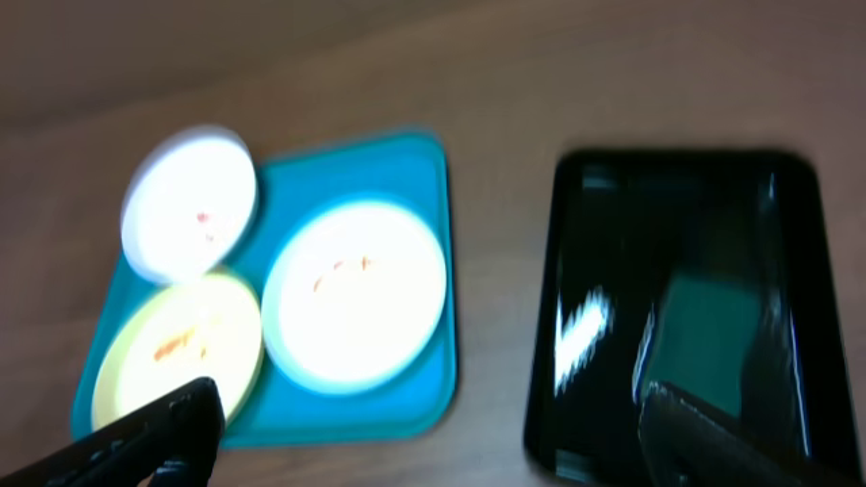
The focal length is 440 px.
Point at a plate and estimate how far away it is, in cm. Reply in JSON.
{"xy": [356, 284], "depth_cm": 43.3}
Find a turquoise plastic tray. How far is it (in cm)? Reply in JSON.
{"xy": [389, 167], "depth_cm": 49.2}
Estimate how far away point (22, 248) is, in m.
0.631
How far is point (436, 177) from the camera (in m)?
0.466
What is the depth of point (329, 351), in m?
0.408
